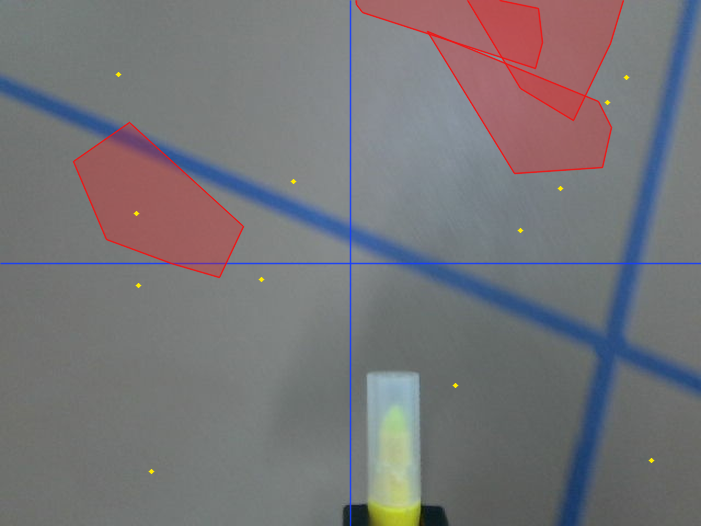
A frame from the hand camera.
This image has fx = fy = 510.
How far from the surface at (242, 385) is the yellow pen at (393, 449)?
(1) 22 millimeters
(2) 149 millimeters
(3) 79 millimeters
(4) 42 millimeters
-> 2
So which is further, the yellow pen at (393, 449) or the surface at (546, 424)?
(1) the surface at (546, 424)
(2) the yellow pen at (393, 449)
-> 1
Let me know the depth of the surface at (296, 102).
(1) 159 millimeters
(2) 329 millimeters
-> 2
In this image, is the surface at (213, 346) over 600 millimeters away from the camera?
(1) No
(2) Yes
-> 1
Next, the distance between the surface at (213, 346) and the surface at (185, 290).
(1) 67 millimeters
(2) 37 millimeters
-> 2
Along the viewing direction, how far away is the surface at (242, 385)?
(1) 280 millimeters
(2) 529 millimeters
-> 1
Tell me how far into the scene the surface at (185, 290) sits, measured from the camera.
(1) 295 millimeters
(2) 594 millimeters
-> 1
